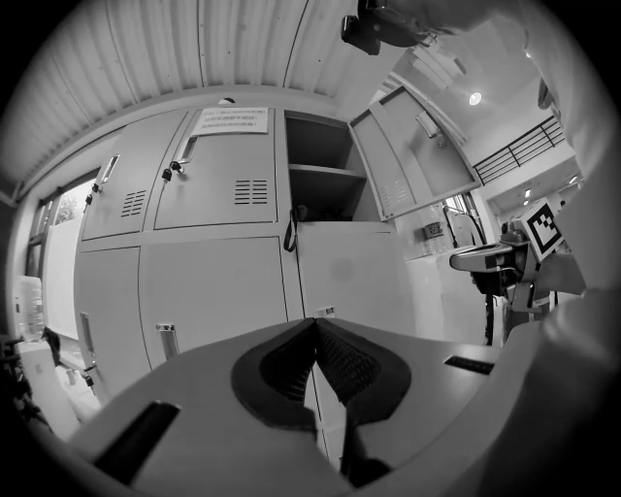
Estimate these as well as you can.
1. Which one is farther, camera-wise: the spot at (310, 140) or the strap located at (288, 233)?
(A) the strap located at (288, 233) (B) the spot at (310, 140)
(B)
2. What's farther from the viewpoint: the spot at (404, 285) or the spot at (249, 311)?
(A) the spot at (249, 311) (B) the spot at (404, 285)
(B)
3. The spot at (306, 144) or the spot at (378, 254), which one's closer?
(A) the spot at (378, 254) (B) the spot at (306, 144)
(A)
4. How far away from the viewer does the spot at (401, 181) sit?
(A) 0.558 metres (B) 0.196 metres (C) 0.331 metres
(C)
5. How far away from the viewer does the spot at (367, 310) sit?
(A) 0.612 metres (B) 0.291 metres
(B)
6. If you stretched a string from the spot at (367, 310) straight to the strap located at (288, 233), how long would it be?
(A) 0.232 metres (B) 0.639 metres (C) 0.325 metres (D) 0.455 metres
(A)
